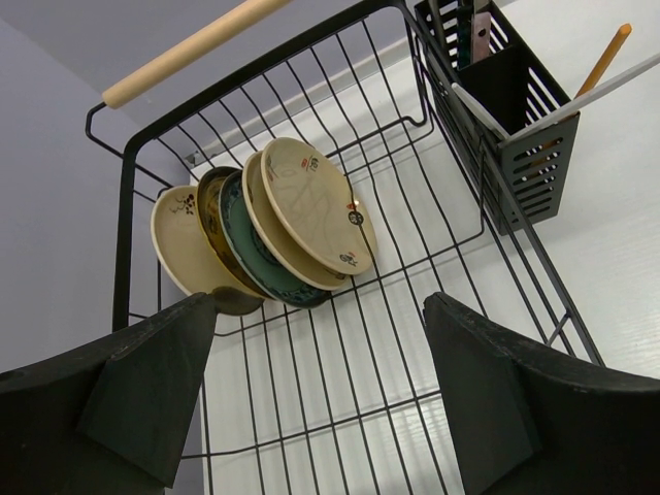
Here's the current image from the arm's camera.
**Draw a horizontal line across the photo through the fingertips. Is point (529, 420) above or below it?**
Point (529, 420) appears below the fingertips in the photo.

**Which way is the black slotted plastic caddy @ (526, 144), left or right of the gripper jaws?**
The black slotted plastic caddy @ (526, 144)? right.

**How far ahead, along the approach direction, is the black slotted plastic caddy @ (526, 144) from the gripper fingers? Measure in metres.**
Looks like 0.116 m.

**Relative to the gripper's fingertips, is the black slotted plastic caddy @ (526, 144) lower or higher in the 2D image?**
The black slotted plastic caddy @ (526, 144) is higher in the 2D image.

